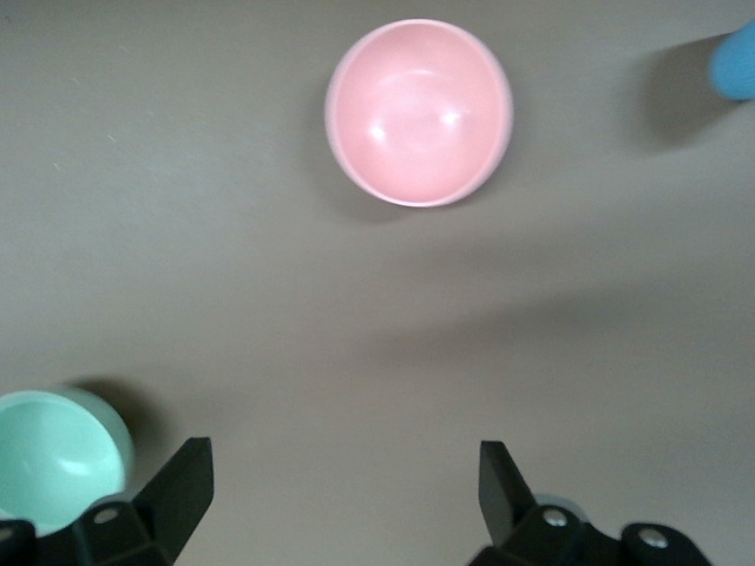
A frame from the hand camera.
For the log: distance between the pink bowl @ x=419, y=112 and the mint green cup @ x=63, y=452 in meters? 0.465 m.
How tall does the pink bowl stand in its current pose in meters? 0.053 m.
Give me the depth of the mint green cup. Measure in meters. 0.442 m.
